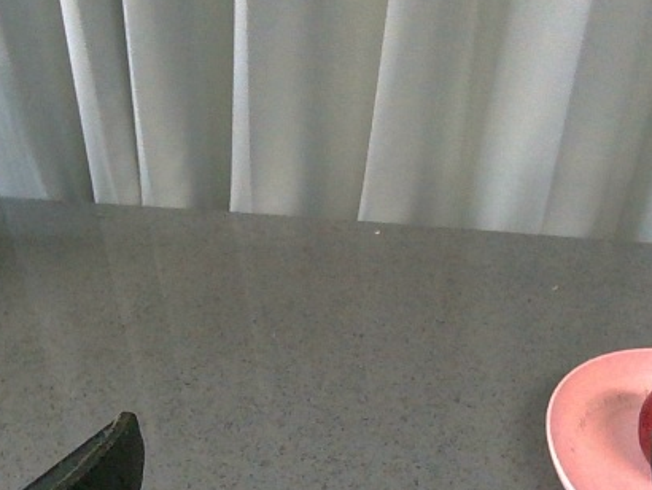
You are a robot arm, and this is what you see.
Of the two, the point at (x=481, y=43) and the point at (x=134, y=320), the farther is the point at (x=481, y=43).
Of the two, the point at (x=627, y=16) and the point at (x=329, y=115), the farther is the point at (x=329, y=115).
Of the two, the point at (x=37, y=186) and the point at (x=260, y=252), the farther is the point at (x=37, y=186).
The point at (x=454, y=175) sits 29 inches from the camera.
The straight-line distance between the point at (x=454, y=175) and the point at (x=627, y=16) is 9 inches.
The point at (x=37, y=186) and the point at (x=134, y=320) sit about 13 inches from each other.
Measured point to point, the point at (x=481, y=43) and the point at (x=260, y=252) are 12 inches apart.
